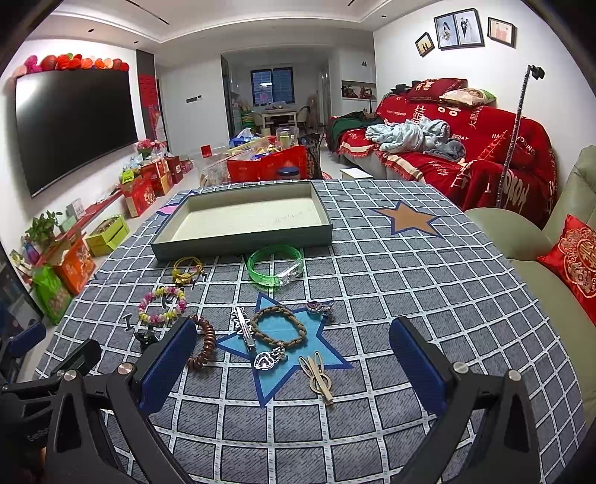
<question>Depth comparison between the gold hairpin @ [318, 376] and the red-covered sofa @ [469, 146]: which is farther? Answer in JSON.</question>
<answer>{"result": "red-covered sofa"}</answer>
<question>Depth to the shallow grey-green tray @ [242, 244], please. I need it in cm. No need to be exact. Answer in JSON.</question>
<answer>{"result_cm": 33}</answer>
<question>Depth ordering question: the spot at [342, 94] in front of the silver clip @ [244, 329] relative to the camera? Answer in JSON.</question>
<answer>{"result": false}</answer>
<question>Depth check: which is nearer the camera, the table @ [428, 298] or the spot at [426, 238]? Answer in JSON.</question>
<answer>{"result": "table @ [428, 298]"}</answer>
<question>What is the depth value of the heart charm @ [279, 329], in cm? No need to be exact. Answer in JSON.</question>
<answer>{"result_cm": 23}</answer>
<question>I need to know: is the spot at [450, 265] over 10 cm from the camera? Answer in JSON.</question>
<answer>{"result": true}</answer>
